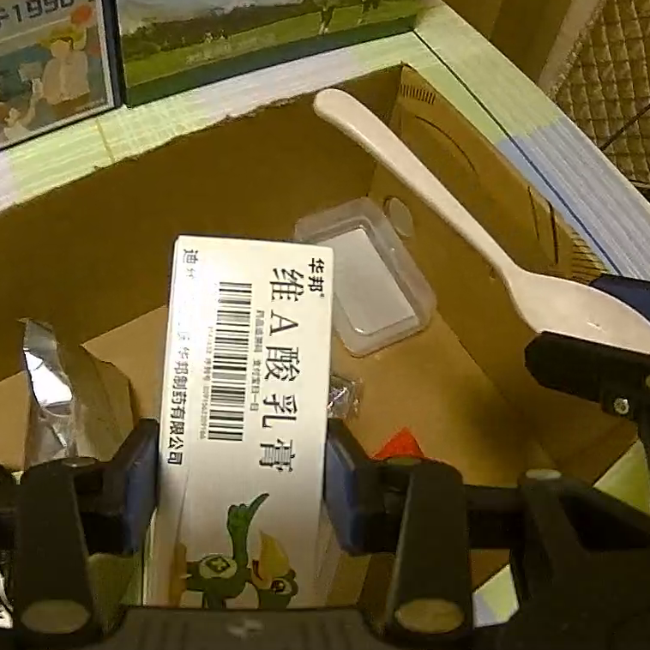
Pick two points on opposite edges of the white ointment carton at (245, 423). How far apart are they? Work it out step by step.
Actual span ~ 3.8 cm
Edges: (160, 420), (325, 427)
Apparent span = sqrt((325 - 160)**2 + (427 - 420)**2) = 165 px
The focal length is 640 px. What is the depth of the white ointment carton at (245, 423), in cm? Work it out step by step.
Distance = focal length * actual span / apparent span = 640 * 3.8 / 165 = 14.7 cm
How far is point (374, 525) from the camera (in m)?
0.107
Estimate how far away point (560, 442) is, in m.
0.311
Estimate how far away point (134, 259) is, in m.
0.319
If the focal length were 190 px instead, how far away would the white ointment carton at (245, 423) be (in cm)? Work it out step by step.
Distance = focal length * actual span / apparent span = 190 * 3.8 / 165 = 4.4 cm
